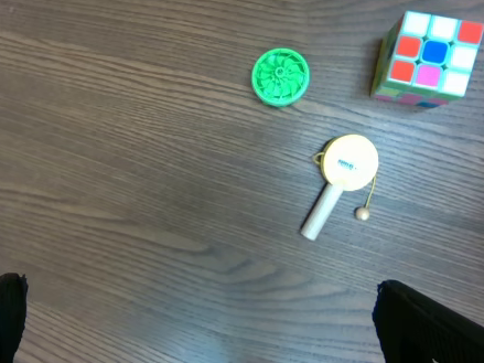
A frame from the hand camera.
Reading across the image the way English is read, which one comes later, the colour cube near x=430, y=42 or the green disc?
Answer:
the colour cube
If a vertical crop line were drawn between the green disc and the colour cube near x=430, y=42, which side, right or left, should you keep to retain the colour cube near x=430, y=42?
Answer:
right
